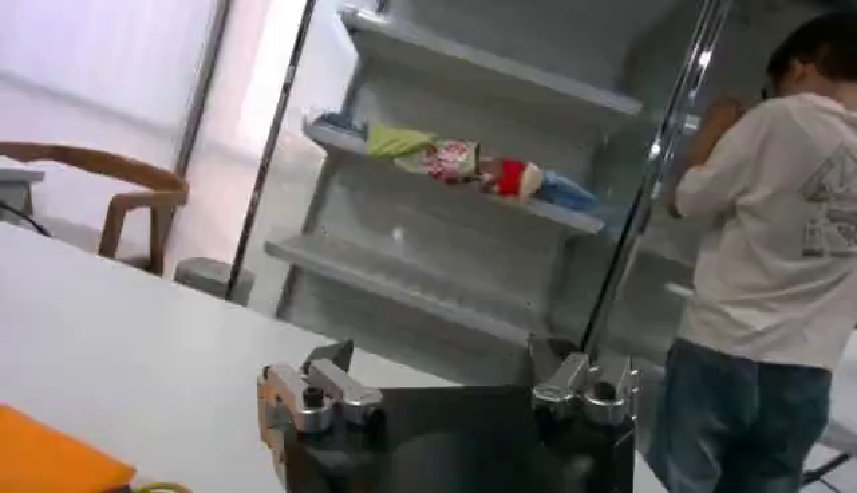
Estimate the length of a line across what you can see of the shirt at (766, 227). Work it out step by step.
Real span ≈ 57.9 cm
Opposite edges: (766, 103), (766, 362)
Apparent span = 362 − 103 = 259 px
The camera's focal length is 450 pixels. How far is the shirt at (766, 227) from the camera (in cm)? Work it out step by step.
Depth = focal length × real span / apparent span = 450 × 57.9 / 259 = 100.6 cm
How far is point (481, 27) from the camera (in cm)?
153.6
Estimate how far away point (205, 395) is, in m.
0.369
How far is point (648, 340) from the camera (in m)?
1.189
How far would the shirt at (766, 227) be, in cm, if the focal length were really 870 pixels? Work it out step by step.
Depth = focal length × real span / apparent span = 870 × 57.9 / 259 = 194.5 cm
